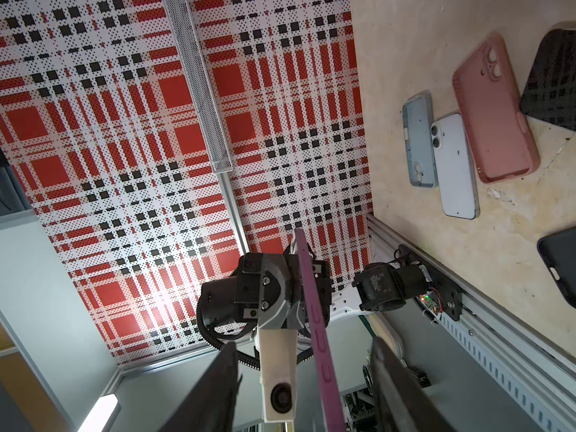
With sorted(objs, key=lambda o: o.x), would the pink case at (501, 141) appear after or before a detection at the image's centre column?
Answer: after
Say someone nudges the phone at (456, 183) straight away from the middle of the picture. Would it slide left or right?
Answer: right
